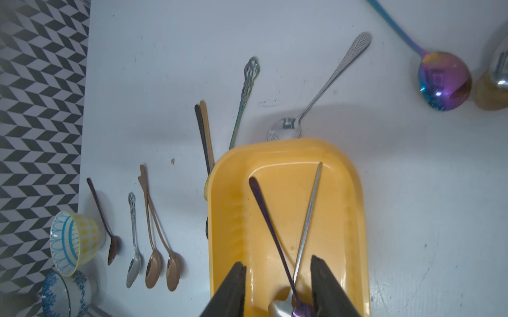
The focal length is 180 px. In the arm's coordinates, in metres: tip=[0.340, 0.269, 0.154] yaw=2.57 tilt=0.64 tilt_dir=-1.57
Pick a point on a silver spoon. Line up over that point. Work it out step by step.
Silver spoon: at (309, 214)
Going straight down, the gripper lands at: (267, 267)
Error right in the picture ≈ 0.001 m
Error up in the picture ≈ 0.002 m
Picture right, in the arm's axes = (cos(yaw), sin(yaw)) = (cos(2.57), sin(2.57)) = (-0.841, 0.541)
Picture up, in the arm's axes = (-sin(yaw), cos(yaw)) = (-0.541, -0.841)
Move = error right × picture right + error up × picture up = 0.001 × (-0.841, 0.541) + 0.002 × (-0.541, -0.841) = (-0.002, -0.001) m
Goal = tip + move = (0.340, 0.269) + (-0.002, -0.001) = (0.338, 0.268) m
Length of the move = √((-0.002)² + (-0.001)²) = 0.002 m
Already lined up (within 0.02 m)? 0.002 < 0.02, so yes
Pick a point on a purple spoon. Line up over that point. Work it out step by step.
Purple spoon: at (268, 217)
Going straight down, the gripper lands at: (267, 267)
Error right in the picture ≈ -0.053 m
Error up in the picture ≈ -0.006 m (as if seen from straight overhead; perspective puts the point's pixel above the landing spot)
Picture right, in the arm's axes = (cos(yaw), sin(yaw)) = (cos(2.57), sin(2.57)) = (-0.841, 0.541)
Picture up, in the arm's axes = (-sin(yaw), cos(yaw)) = (-0.541, -0.841)
Move = error right × picture right + error up × picture up = -0.053 × (-0.841, 0.541) + (-0.006) × (-0.541, -0.841) = (0.048, -0.024) m
Goal = tip + move = (0.340, 0.269) + (0.048, -0.024) = (0.388, 0.245) m
Length of the move = √(0.048² + (-0.024)²) = 0.054 m
Already lined up (within 0.02 m)? 0.054 ≥ 0.02, so no
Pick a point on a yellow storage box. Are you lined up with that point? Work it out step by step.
Yellow storage box: at (228, 208)
Going straight down, the gripper lands at: (267, 267)
Error right in the picture ≈ -0.096 m
Error up in the picture ≈ 0.006 m
Picture right, in the arm's axes = (cos(yaw), sin(yaw)) = (cos(2.57), sin(2.57)) = (-0.841, 0.541)
Picture up, in the arm's axes = (-sin(yaw), cos(yaw)) = (-0.541, -0.841)
Move = error right × picture right + error up × picture up = -0.096 × (-0.841, 0.541) + 0.006 × (-0.541, -0.841) = (0.077, -0.057) m
Goal = tip + move = (0.340, 0.269) + (0.077, -0.057) = (0.417, 0.212) m
Length of the move = √(0.077² + (-0.057)²) = 0.096 m
Lined up (within 0.02 m)? 0.096 ≥ 0.02, so no
